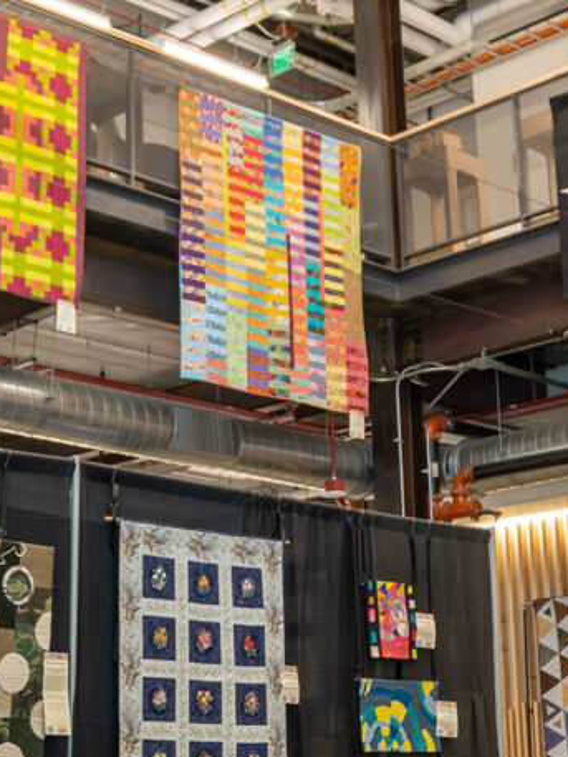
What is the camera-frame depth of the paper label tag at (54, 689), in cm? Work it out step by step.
Opposite edges: (55, 651), (57, 736)
Actual size across the view ≈ 35.7 cm
Apparent size = √((57 − 55)² + (736 − 651)²) = 85 px
Focal length ≈ 1450 px
Distance = focal length × actual size ÷ apparent size = 1450 × 35.7 ÷ 85 = 609.0 cm
